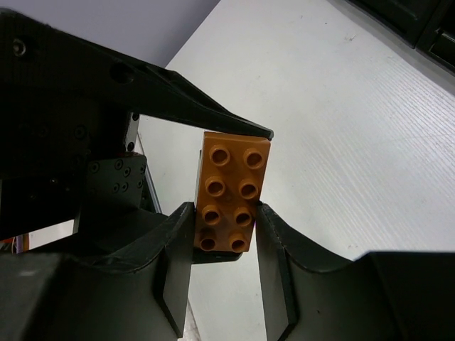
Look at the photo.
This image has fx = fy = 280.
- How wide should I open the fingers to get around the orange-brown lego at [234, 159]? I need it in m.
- My estimate is 0.030 meters.
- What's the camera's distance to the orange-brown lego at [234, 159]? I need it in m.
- It's 0.134 meters away.
